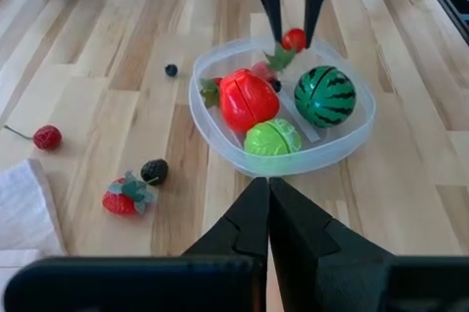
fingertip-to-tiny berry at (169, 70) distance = 32.0 centimeters
